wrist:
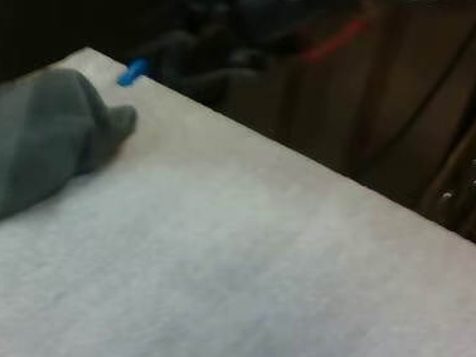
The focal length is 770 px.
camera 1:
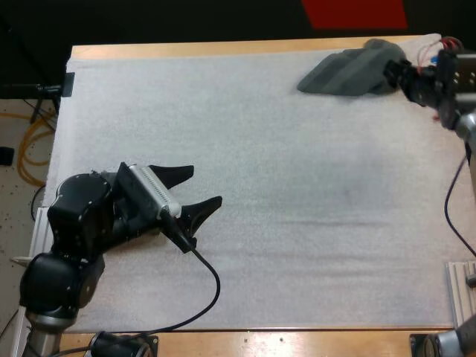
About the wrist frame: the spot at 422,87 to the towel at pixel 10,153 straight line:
878 mm
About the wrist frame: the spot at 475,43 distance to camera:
1183 mm
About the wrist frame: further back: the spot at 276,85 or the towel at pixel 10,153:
the spot at 276,85
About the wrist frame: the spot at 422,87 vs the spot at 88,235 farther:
the spot at 422,87
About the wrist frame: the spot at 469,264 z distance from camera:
594 mm
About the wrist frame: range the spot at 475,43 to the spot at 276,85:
438 mm
